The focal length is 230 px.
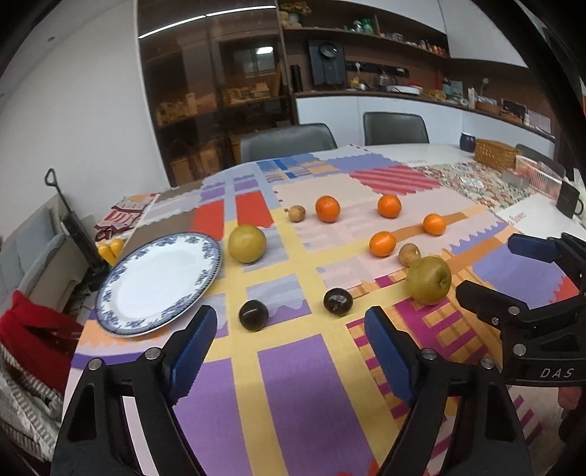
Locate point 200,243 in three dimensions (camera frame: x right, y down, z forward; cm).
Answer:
(-13.8, -0.9, 32.8)

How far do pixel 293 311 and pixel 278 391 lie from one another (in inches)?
3.34

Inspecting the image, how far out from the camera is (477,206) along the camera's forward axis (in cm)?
33.6

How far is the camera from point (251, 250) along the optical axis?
27.1cm

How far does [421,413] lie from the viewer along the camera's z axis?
4.2 cm

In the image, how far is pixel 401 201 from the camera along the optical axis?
1.229 feet

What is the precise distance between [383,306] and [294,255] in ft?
0.43

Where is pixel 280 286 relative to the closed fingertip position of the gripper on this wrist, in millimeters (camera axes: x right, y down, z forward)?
(-11, 7, 120)

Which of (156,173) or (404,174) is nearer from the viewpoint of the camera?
(404,174)

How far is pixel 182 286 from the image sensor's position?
26.1 centimetres

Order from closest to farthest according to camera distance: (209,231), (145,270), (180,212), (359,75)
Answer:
(145,270), (209,231), (180,212), (359,75)

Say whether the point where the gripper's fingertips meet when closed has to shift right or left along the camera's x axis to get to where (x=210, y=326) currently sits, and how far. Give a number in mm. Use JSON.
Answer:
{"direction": "left", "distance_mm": 40}

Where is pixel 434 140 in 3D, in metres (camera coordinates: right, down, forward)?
(1.117, -0.843, 1.342)

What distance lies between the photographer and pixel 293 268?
27.0cm

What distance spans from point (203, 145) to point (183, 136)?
0.15 m

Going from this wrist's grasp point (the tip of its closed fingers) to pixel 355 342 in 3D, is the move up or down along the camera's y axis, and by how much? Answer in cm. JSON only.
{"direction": "down", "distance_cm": 4.8}

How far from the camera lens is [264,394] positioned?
0.499ft

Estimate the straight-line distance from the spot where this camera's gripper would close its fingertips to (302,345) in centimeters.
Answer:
7.6

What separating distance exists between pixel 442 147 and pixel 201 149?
4.370 feet

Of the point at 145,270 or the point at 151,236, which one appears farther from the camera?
the point at 151,236

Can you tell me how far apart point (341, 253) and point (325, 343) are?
0.422 feet

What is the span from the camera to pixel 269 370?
0.17 metres

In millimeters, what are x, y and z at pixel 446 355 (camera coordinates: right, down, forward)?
(138, 94, 147)

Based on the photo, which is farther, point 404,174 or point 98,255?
point 98,255

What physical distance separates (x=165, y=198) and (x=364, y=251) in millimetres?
586

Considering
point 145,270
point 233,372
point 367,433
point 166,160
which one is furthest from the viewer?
point 166,160

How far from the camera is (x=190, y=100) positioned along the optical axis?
1.02 m
